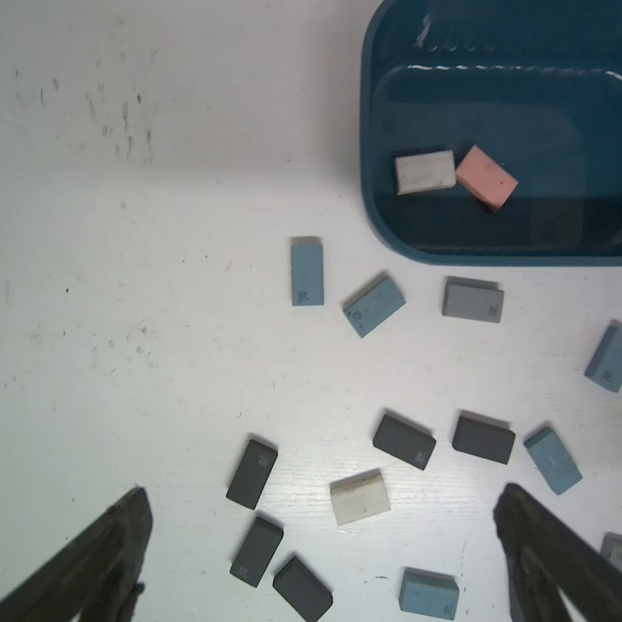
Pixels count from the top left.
In the gripper's frame, the white eraser at (426, 171) sits relative to its pointing line, up or down, at 5 centimetres up.
To be level with the white eraser at (426, 171), the gripper must still advance 22 centimetres.
Relative to the gripper, the white eraser at (426, 171) is on the right.
Compared with the fingertips, the dark eraser at (253, 471) sits off to the side by 6 centimetres left.
To grasp the black eraser at (398, 439), the jaws have to slide right.
Moving straight along its axis, the tool tip reaches the level of the black eraser at (398, 439) after 14 centimetres.
